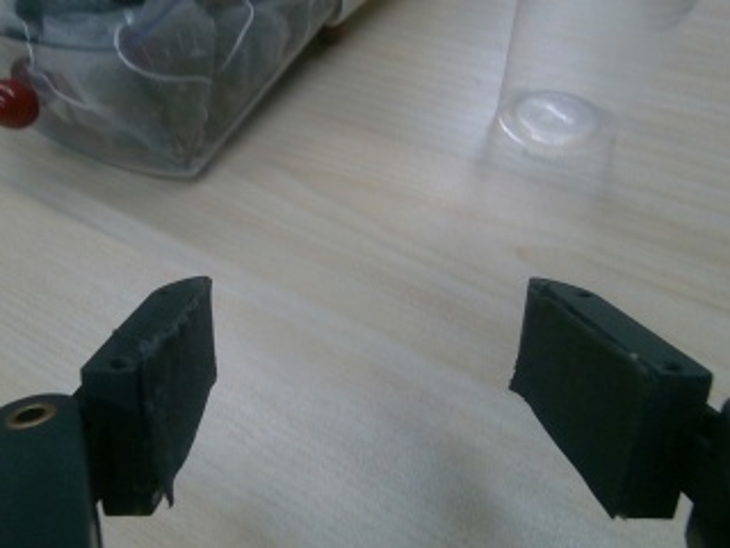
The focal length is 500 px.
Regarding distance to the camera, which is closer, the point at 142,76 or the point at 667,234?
the point at 142,76

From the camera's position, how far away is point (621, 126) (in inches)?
8.72

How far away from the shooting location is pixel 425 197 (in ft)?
0.625

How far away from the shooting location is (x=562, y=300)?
9.0cm

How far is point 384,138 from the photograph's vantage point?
0.693 feet

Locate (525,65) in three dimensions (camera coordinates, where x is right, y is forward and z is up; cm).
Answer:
(5.9, 18.8, 7.7)

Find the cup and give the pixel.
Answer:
[560,85]

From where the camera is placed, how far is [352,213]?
18.4cm

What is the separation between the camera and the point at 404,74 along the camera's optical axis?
243 millimetres

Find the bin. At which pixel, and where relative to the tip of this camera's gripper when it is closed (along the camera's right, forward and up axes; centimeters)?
(147,69), offset (-6.7, 3.6, 7.0)

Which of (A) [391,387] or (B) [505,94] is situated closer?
(A) [391,387]

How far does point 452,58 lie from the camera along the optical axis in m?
0.252

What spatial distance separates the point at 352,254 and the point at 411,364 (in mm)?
45

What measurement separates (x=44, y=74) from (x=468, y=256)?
0.517ft

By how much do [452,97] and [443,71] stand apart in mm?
22

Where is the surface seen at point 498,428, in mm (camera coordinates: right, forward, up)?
(36, 138, -42)

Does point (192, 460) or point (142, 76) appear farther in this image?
point (142, 76)

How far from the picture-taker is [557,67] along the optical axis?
179 mm

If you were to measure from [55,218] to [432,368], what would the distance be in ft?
0.484
